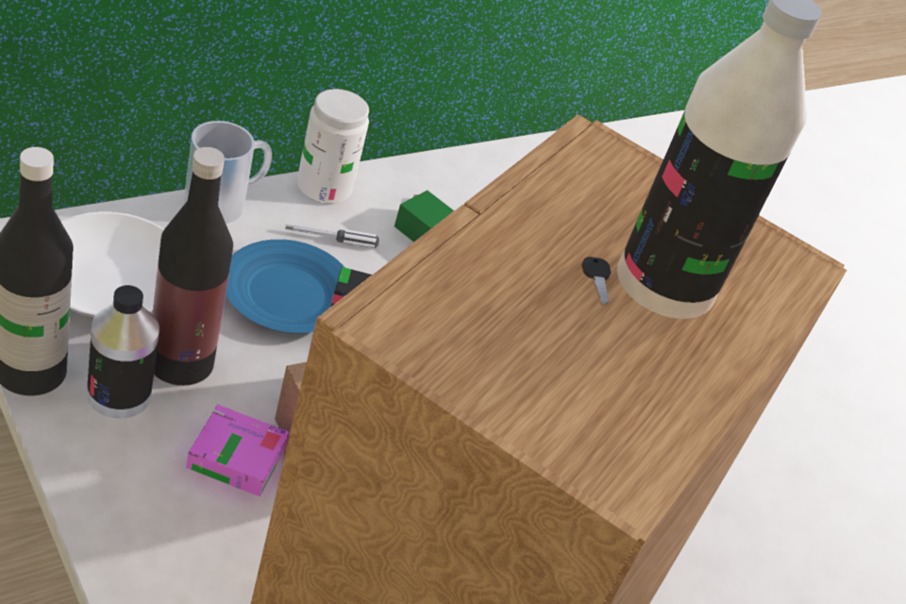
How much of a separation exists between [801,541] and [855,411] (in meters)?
0.260

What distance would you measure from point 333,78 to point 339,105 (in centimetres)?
52.4

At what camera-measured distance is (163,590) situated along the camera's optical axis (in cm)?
130.6

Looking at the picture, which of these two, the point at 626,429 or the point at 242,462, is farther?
the point at 242,462

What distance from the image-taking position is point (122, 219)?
1625 mm

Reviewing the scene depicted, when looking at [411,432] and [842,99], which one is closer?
[411,432]

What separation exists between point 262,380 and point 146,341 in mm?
186

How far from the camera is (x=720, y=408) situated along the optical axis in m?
0.822

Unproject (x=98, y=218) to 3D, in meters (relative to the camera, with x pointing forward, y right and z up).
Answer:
(1.617, -0.432, 0.102)

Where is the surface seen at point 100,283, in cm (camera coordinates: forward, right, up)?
(157.8, -41.9, 2.2)

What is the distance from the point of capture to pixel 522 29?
236.4cm

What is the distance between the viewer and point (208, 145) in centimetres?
170.6

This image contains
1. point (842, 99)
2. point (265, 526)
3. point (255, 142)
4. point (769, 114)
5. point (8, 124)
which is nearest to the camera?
point (769, 114)

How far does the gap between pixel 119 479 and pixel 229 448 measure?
4.65 inches

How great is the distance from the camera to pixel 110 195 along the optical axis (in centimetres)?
215.9

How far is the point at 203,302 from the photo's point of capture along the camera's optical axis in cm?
141.5

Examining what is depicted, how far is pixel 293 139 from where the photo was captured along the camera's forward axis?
2.274m
